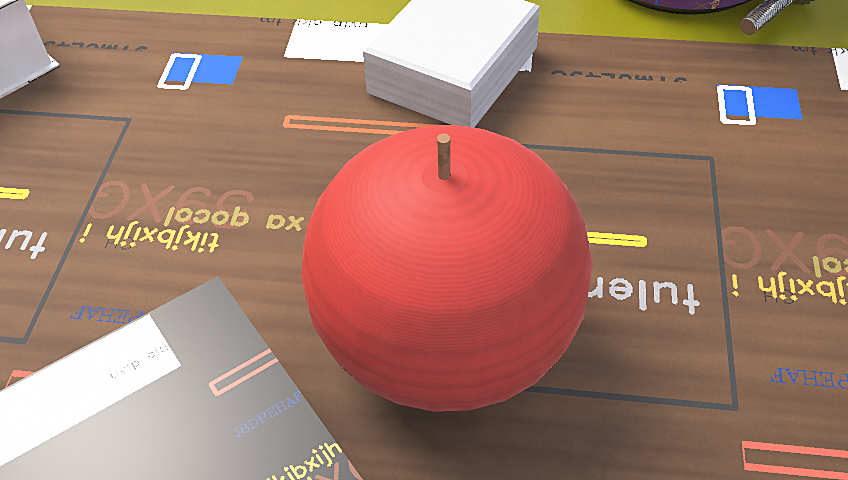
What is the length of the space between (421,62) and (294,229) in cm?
6.1

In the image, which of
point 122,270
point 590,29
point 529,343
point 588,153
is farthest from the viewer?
point 590,29

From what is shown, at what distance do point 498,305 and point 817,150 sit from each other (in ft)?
0.451

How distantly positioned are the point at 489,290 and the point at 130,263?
4.51 inches

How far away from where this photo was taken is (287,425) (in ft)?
0.604

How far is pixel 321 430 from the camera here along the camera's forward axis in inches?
7.21

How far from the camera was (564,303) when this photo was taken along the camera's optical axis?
18.4 cm

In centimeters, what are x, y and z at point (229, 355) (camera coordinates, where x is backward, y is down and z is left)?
(-19.5, 2.4, 4.1)

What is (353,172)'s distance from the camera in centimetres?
19.1

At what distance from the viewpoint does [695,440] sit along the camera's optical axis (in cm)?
20.8

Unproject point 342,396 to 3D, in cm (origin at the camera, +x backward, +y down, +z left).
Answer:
(-21.9, 3.7, 1.9)

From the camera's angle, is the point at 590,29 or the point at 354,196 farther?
the point at 590,29

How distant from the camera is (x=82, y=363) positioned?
0.639 feet

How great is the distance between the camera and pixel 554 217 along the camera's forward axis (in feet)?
0.607

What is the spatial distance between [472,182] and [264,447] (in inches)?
2.58

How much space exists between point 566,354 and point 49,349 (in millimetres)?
127

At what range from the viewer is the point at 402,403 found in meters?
0.195

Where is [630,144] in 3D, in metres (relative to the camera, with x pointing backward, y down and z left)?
(-0.269, -0.028, -0.059)

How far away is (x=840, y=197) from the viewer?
0.253 metres

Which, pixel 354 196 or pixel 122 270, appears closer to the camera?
pixel 354 196

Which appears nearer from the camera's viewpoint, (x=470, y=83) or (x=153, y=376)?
(x=153, y=376)

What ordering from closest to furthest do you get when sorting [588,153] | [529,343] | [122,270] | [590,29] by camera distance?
[529,343] → [122,270] → [588,153] → [590,29]

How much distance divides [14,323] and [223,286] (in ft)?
0.217
